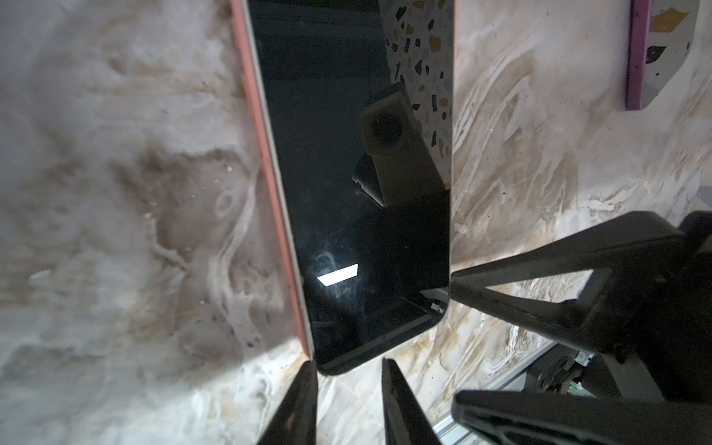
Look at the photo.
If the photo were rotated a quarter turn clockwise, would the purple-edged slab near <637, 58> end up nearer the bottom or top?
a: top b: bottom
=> b: bottom
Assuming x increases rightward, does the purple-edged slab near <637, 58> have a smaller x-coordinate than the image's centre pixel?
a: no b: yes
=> a: no
